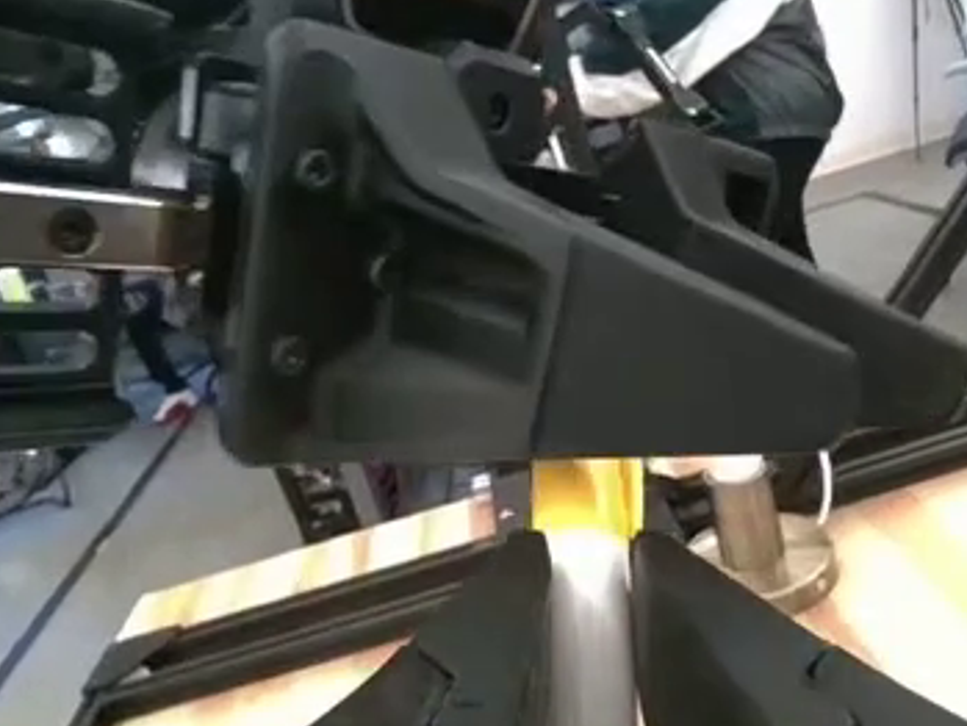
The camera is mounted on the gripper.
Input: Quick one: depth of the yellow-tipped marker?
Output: From the lens, the yellow-tipped marker is about 0.11 metres away.
